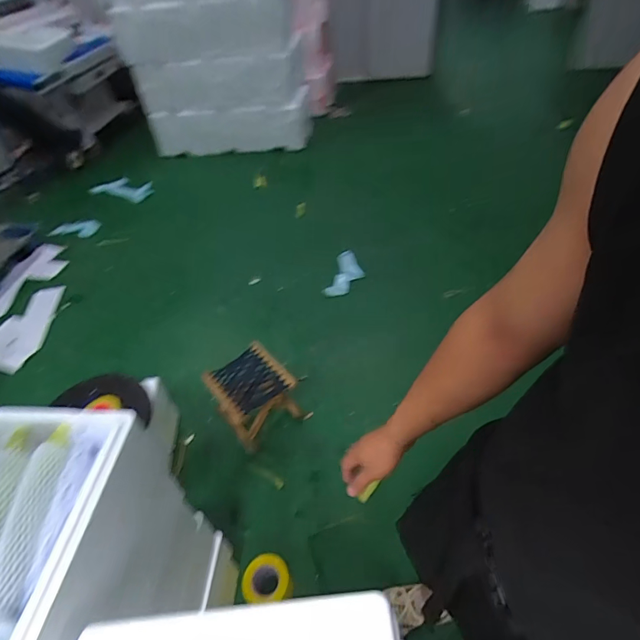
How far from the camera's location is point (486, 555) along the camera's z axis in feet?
1.30

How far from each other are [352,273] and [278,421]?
101.5 cm

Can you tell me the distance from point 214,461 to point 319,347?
651 mm

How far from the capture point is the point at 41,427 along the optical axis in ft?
2.16

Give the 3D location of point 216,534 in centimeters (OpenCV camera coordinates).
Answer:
(-26.6, 55.3, 104.9)

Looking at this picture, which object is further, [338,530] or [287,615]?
[338,530]

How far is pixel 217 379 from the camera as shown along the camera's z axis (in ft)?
5.00

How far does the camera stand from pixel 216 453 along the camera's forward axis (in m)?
1.60

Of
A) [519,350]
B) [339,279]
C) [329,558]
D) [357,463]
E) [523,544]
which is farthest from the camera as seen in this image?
[339,279]

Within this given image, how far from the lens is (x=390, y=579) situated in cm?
122.0

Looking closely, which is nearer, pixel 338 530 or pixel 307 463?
pixel 338 530

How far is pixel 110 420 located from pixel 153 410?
88.5 centimetres

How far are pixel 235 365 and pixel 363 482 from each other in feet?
3.38

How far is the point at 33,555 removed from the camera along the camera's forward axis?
536mm

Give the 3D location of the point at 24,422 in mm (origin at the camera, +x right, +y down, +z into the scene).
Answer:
(-478, 166, 656)

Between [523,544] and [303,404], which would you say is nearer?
[523,544]

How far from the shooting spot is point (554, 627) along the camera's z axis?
1.039 feet

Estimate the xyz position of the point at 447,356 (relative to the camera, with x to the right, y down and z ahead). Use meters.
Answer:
(0.149, 0.043, 0.476)

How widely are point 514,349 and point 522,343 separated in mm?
12

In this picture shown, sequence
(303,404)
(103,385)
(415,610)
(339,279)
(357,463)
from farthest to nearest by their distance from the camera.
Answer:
(339,279), (303,404), (103,385), (415,610), (357,463)

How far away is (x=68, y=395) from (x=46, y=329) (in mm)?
1003

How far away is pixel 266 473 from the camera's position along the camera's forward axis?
148.0 centimetres

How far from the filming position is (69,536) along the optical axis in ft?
1.79
